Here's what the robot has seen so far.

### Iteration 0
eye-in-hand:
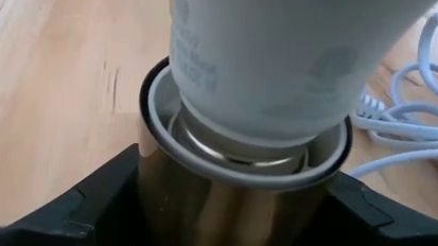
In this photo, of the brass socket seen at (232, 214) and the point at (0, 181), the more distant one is the point at (0, 181).

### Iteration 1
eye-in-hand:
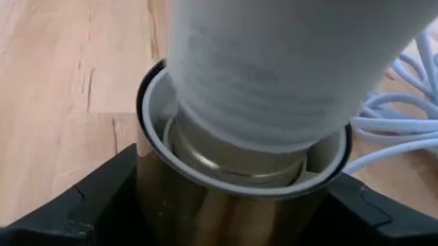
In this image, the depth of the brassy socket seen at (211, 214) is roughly 6.3 cm.

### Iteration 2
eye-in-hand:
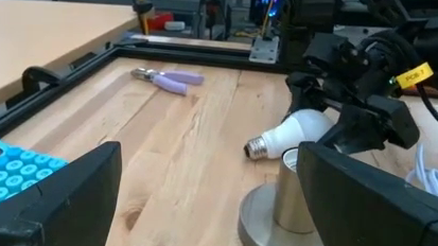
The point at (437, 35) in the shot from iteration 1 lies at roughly 28.9 cm from the camera.
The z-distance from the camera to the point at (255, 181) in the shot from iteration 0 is 6.2 cm.
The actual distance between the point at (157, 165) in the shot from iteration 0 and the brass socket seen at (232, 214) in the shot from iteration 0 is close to 1.7 cm.
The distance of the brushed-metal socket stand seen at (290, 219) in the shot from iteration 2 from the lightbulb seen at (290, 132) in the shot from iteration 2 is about 13.8 cm.
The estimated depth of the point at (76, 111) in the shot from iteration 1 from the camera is 16.6 cm.
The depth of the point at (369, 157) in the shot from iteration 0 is 17.8 cm.
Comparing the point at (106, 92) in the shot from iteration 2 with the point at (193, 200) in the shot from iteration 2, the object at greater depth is the point at (106, 92) in the shot from iteration 2.
